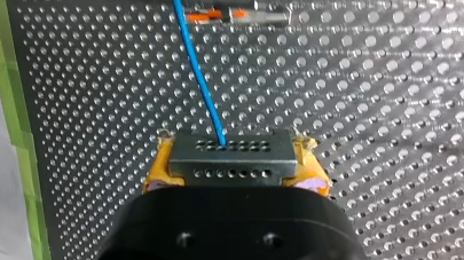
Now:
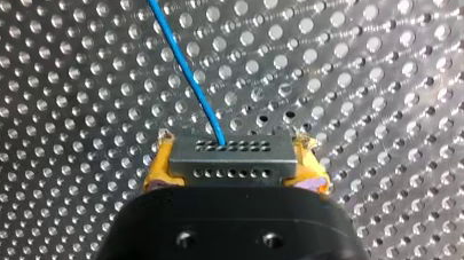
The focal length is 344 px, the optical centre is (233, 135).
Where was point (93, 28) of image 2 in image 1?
hidden
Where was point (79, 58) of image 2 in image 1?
hidden
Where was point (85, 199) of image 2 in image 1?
hidden
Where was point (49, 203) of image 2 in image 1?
hidden
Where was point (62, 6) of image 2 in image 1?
[200, 122]
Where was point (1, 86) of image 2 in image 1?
[145, 151]
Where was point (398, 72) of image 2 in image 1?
[406, 232]
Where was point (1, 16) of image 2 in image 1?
[158, 113]
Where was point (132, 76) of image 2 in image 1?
hidden
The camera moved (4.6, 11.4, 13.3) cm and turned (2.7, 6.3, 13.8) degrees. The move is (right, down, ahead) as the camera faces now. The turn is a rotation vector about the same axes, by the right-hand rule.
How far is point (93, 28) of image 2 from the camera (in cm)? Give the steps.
Same point in image 1: hidden, so can't triangulate
Estimated depth ≈ 25.9 cm
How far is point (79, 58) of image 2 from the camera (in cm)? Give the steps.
Same point in image 1: hidden, so can't triangulate
Estimated depth ≈ 27.0 cm
